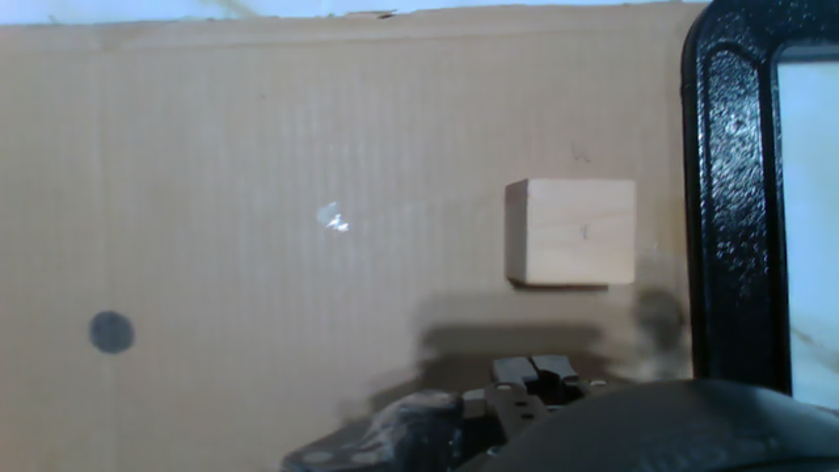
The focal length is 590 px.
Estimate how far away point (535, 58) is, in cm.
32.2
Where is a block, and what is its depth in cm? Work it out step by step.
Pixel: (569, 215)
Opposite edges: (570, 180), (570, 285)
Size in pixels = 285 - 180 = 105 px
Physical size: about 4.8 cm
Distance from the camera = focal length * physical size / size in pixels = 590 * 4.8 / 105 = 27.0 cm
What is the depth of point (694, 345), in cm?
32.6
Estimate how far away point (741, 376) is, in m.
0.318
